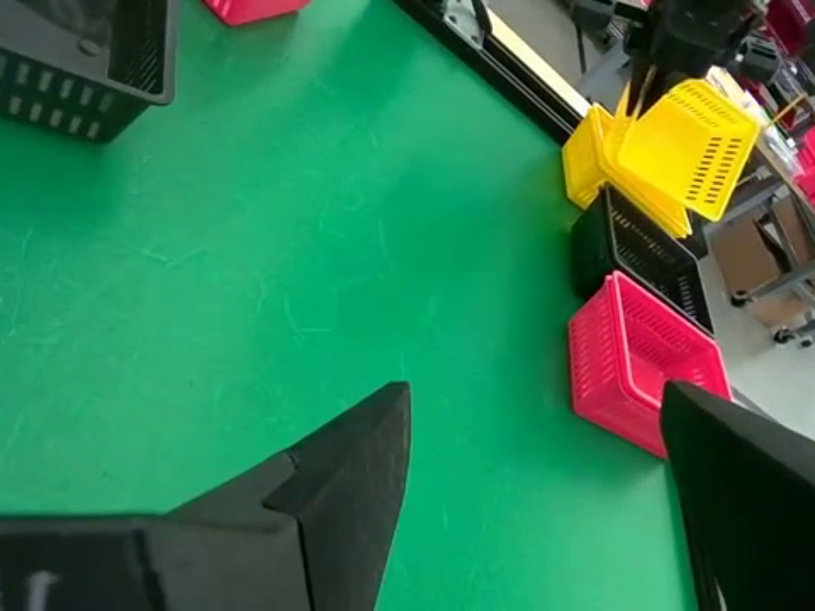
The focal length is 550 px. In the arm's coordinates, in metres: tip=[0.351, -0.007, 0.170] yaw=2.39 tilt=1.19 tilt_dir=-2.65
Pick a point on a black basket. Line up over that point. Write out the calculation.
Black basket: at (17, 73)
Going straight down, the gripper lands at: (232, 580)
Offset right in the picture ~ -0.144 m
Offset up in the picture ~ 0.144 m
Picture right, in the arm's axes = (cos(yaw), sin(yaw)) = (cos(2.39), sin(2.39)) = (-0.731, 0.683)
Picture up, in the arm's axes = (-sin(yaw), cos(yaw)) = (-0.683, -0.731)
Move = offset right * picture right + offset up * picture up = -0.144 * (-0.731, 0.683) + 0.144 * (-0.683, -0.731) = (0.007, -0.204) m
New position = tip + move = (0.351, -0.007) + (0.007, -0.204) = (0.358, -0.211) m
Distance to move = sqrt(0.007**2 + (-0.204)**2) = 0.204 m
Lined up before the move (within 0.02 m)? 0.204 >= 0.02, so no
